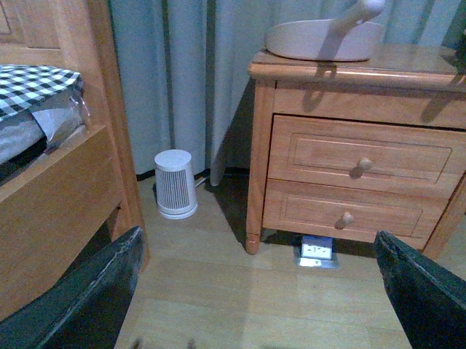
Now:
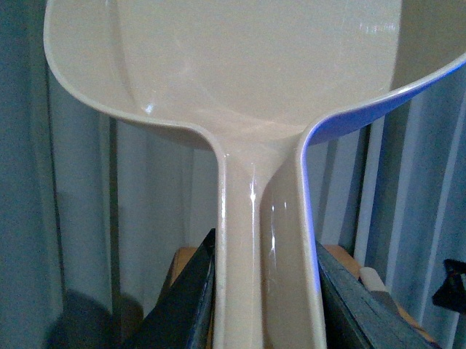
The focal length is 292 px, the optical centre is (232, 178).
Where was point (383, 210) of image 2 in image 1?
out of view
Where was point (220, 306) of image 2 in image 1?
moved
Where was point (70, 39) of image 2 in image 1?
out of view
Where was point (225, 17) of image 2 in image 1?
out of view
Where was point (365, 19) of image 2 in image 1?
out of view
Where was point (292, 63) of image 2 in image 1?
out of view
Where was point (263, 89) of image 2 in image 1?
out of view
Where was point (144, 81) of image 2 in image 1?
out of view
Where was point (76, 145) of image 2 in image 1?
out of view
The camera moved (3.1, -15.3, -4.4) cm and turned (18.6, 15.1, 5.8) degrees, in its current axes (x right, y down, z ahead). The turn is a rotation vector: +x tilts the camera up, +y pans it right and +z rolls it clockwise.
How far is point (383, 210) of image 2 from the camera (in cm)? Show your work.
In image 1: out of view, so can't triangulate
Estimated depth ~ 76.4 cm
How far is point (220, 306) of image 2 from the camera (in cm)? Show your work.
In image 1: it moved, so can't triangulate
Estimated depth ~ 7.4 cm
